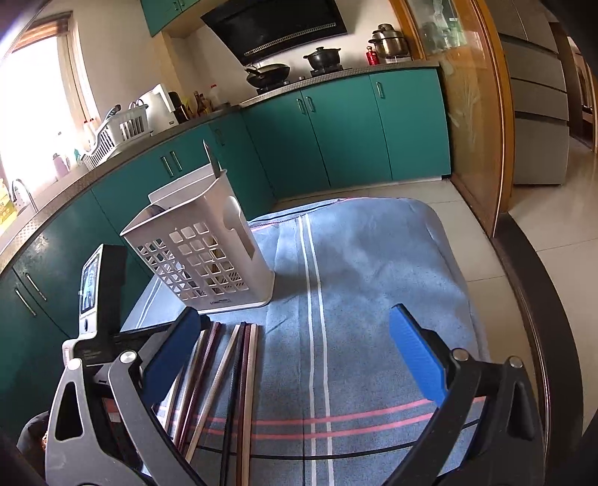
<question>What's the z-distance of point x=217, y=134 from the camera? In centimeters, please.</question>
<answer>~110 cm</answer>
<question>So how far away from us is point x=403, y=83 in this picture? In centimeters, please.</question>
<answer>~96 cm</answer>
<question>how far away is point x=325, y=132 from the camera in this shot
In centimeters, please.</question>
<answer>~129 cm</answer>
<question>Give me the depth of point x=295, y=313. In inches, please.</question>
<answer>~10 in</answer>
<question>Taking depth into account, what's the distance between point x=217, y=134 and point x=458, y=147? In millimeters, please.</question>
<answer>~1368 mm</answer>
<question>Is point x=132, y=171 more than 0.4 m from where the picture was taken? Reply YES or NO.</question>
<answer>YES</answer>
